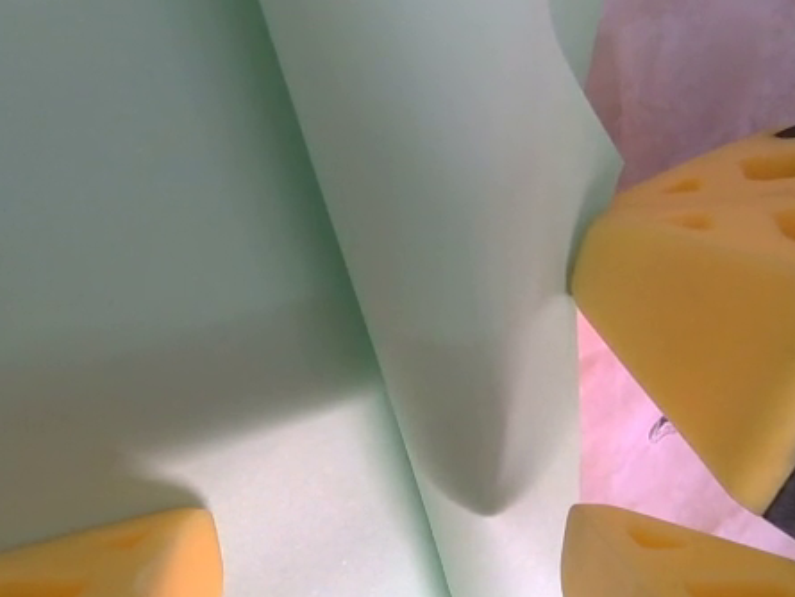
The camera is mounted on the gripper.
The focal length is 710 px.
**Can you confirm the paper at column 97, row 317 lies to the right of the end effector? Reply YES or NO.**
NO

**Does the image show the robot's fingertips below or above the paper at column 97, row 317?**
below

